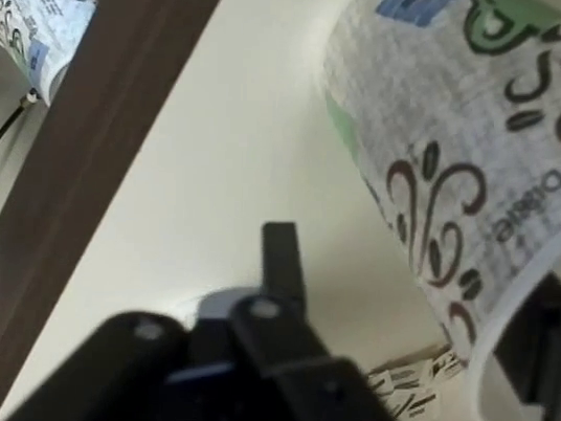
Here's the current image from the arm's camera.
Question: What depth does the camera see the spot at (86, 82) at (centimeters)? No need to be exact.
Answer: 24cm

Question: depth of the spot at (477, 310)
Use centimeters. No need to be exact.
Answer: 14cm

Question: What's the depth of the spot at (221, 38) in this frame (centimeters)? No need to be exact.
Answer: 21cm

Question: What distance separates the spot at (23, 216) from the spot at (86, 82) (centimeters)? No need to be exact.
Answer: 6cm

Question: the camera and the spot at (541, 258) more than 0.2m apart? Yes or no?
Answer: no

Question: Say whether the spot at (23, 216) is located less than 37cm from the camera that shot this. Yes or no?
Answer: yes

